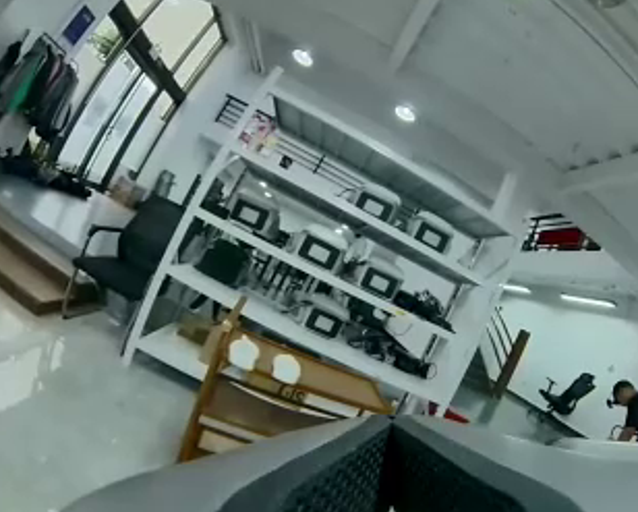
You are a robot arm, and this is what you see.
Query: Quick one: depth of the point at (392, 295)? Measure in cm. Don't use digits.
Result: Two hundred centimetres.
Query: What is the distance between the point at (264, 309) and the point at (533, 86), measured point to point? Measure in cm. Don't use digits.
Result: Two hundred forty-four centimetres.
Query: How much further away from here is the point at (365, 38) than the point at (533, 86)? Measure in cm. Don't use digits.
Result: Fifty centimetres.
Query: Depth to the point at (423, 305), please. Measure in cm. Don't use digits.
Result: Two hundred four centimetres.
